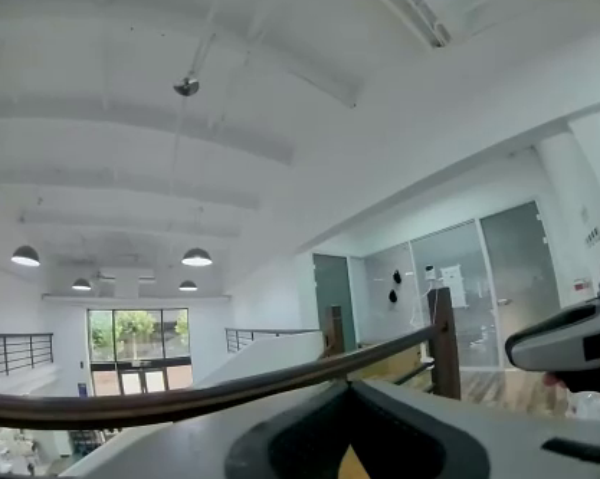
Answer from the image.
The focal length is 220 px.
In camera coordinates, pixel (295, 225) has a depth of 3.49m.
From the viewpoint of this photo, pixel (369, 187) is 2.18m away.
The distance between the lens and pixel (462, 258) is 2.94m.
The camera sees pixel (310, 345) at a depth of 2.45m.
